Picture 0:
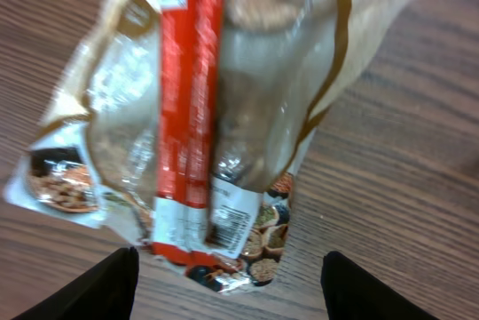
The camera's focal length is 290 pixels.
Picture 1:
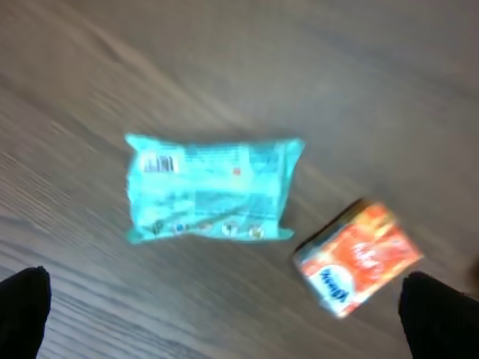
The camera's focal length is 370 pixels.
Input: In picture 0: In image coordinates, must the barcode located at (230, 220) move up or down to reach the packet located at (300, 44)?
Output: Up.
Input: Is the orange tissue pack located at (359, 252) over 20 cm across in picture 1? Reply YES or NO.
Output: NO.
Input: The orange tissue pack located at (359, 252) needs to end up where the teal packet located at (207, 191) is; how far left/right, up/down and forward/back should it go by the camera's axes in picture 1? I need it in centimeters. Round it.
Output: Left: 11 cm / up: 4 cm / forward: 1 cm.
